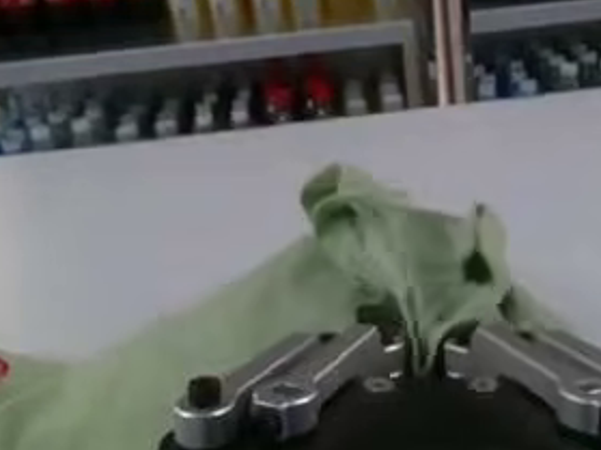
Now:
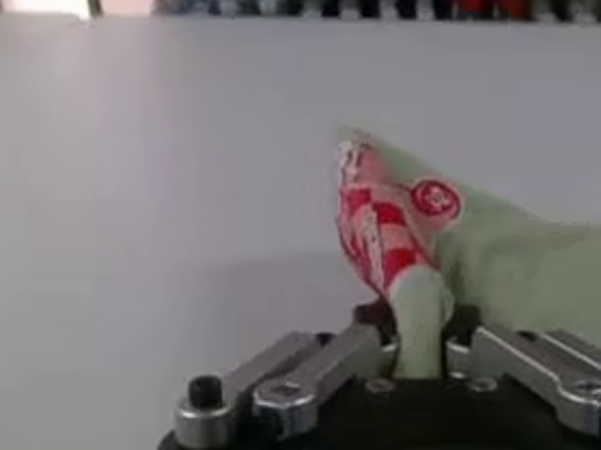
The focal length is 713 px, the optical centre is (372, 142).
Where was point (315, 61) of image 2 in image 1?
out of view
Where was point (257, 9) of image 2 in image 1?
[71, 133]
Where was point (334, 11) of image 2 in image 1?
[150, 126]
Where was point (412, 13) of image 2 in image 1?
[227, 118]
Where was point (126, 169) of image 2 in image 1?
out of view
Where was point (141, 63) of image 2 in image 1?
out of view
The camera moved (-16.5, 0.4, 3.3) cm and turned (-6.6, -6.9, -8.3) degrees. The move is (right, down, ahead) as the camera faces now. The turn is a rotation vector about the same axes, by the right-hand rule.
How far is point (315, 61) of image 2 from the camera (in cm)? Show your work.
Match in image 1: out of view, so can't triangulate
Depth ≈ 50.7 cm
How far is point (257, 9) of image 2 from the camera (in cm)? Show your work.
Match in image 1: (71, 133)
Lens distortion: small
Without the rotation = (71, 133) rotated by (6.6, 6.9, 8.3) degrees = (175, 17)
Parallax in x = 175 - 257 = -82 px
Pixels from centre = 175 - 372 = -197 px
Depth = (focal length · move right - pixels from centre · move ahead) / parallax = (713 · (-16.5) - (-197) · 3.3) / (-82) = (-11764.5 - (-650.1)) / (-82) = -11114.4 / (-82) = 135.5 cm
